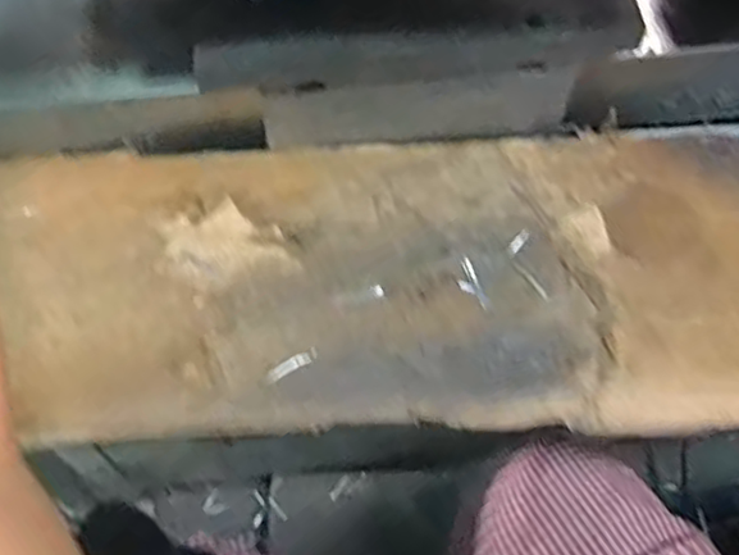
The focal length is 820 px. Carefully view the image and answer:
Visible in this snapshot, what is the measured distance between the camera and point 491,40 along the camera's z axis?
20.06 inches

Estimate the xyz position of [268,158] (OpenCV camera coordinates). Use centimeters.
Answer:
(-7.1, -8.4, 57.4)

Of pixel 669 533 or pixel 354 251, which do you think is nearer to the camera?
pixel 354 251

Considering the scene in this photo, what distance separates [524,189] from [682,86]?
0.152 metres

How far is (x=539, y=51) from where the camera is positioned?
51.9 cm

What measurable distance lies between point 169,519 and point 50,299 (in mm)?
736

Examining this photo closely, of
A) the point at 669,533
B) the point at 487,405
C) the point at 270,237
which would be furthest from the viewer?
the point at 669,533

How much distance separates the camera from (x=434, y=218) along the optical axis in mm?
554

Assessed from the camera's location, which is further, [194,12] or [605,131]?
[605,131]

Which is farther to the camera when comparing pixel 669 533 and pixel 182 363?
pixel 669 533

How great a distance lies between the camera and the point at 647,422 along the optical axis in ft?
1.609

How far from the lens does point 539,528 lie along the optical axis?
2.062 ft

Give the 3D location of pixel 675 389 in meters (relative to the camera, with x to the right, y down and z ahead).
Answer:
(0.181, 0.065, 0.494)

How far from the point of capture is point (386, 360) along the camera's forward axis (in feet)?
1.668

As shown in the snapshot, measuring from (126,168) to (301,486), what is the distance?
26.65 inches

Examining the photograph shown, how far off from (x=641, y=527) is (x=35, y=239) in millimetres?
488

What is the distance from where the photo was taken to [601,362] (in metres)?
0.501

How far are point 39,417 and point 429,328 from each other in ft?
0.782

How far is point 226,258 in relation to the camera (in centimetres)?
54.0

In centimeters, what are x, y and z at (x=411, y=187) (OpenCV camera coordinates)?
(2.9, -6.2, 56.2)

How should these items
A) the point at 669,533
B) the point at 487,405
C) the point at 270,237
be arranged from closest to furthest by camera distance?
the point at 487,405 → the point at 270,237 → the point at 669,533

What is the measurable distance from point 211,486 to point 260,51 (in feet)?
2.945

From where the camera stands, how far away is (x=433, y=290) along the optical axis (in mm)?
531
